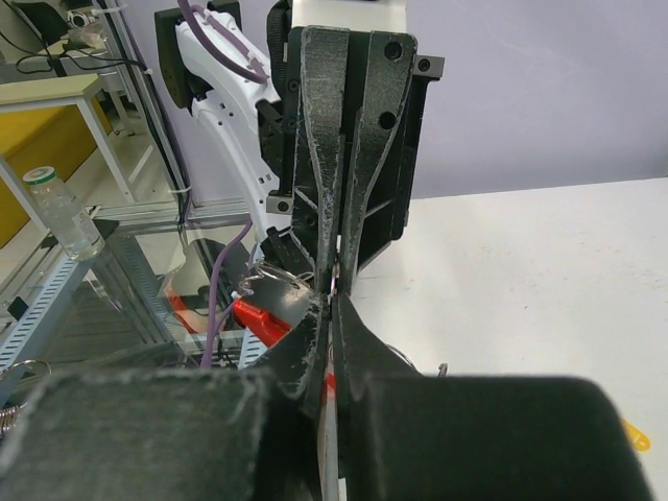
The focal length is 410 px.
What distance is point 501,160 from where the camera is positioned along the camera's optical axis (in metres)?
0.81

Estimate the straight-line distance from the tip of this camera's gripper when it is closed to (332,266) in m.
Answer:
0.01

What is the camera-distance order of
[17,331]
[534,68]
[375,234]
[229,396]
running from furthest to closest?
[534,68], [17,331], [375,234], [229,396]

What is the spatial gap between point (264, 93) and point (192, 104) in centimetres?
17.8

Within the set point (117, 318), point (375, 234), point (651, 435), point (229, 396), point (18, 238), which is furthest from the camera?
point (18, 238)

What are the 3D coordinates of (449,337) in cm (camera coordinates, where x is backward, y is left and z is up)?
(-54.1, -15.2, -11.2)

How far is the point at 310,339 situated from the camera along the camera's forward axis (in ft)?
0.32

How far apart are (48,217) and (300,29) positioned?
2.237ft

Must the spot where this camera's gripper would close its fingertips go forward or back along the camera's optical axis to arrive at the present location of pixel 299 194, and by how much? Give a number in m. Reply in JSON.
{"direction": "forward", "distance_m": 0.055}

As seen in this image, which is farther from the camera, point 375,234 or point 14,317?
point 14,317

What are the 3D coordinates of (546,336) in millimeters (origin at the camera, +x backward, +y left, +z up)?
(-528, -276, -109)

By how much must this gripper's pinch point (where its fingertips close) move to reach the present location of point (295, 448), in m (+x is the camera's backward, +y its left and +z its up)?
(0.096, 0.004, -0.008)

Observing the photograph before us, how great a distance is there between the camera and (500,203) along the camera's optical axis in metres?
0.76

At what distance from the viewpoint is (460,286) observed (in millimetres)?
608

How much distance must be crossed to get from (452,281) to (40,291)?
26.91 inches

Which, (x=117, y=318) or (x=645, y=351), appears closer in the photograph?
(x=645, y=351)

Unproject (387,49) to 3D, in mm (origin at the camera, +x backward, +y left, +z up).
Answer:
(-178, -23, 90)

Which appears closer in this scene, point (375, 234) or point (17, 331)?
point (375, 234)

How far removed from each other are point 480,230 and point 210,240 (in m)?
0.52

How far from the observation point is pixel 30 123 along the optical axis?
2.36 meters

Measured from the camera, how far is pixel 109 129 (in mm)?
3108

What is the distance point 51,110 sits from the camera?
2.52 m

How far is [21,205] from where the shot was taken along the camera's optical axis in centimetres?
219.6

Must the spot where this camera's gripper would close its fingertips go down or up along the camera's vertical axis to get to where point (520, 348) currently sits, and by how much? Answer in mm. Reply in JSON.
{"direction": "down", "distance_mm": 104}

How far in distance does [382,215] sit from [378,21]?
0.09m

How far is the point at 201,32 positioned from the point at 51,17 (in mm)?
3418

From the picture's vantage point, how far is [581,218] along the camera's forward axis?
70.3 cm
